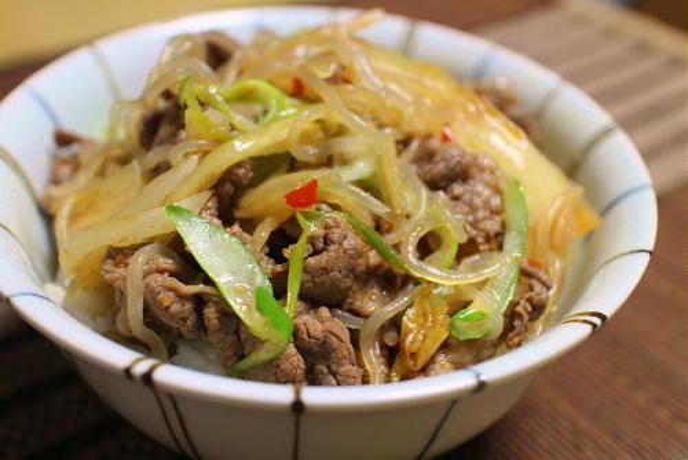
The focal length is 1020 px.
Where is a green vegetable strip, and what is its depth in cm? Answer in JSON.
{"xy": [235, 283], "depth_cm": 22.2}
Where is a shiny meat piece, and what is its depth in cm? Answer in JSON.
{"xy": [465, 189], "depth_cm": 25.5}
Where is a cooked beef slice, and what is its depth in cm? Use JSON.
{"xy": [172, 305], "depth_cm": 22.0}
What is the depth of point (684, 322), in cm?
30.7
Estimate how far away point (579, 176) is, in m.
0.296
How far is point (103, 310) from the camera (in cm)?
25.2
